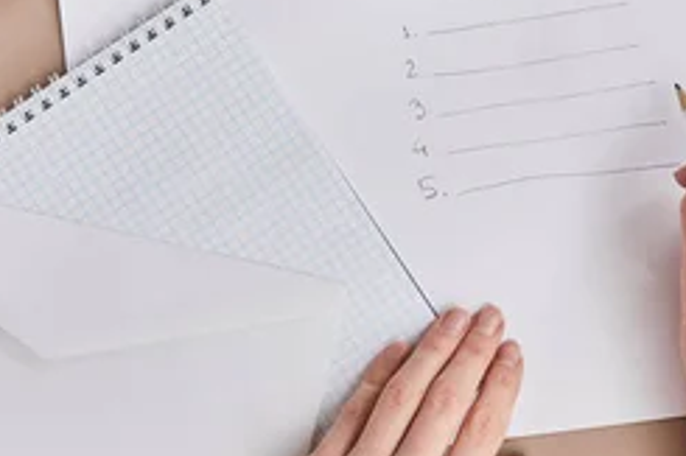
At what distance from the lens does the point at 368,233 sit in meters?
0.76

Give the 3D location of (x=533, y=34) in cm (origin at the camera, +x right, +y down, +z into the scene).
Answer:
(12, -12, 75)

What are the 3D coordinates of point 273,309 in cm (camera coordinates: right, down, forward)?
(-4, 5, 76)

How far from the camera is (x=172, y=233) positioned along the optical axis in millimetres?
762

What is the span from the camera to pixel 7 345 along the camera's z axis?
76cm

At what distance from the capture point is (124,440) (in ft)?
2.49

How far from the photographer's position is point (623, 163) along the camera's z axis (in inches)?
29.7

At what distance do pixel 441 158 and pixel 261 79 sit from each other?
0.39 feet

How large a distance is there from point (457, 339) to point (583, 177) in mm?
126

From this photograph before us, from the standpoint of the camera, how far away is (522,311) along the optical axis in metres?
0.76

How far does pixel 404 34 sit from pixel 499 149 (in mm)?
91

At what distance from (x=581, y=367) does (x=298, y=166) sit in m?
0.21

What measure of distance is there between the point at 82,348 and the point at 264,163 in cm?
15

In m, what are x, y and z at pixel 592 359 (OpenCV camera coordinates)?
(0.15, 0.08, 0.76)

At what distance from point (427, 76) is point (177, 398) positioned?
25 centimetres

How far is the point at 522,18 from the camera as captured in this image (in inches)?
29.4

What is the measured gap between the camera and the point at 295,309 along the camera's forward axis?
756 mm

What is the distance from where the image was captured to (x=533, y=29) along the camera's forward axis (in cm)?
75
